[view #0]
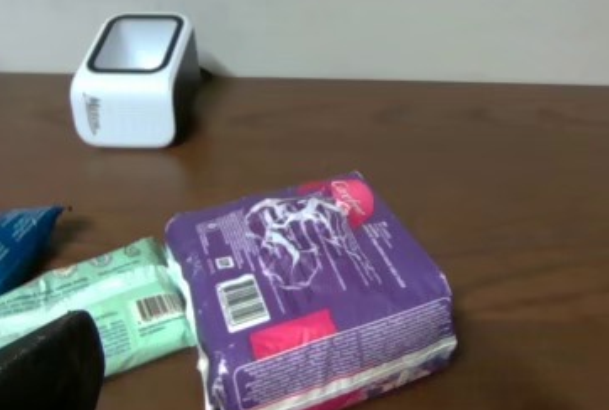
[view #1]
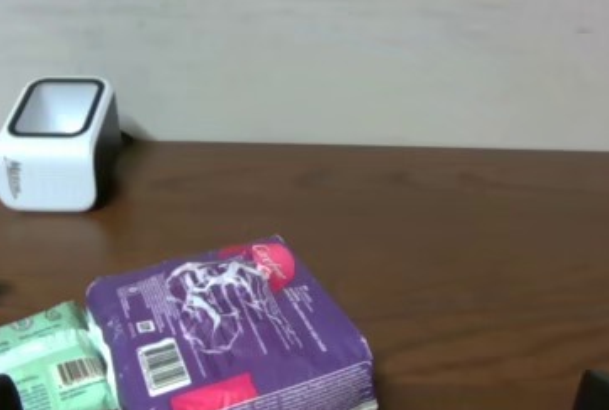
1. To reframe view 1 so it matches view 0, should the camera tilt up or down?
down
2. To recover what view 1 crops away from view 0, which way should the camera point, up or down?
down
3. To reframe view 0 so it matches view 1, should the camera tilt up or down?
up
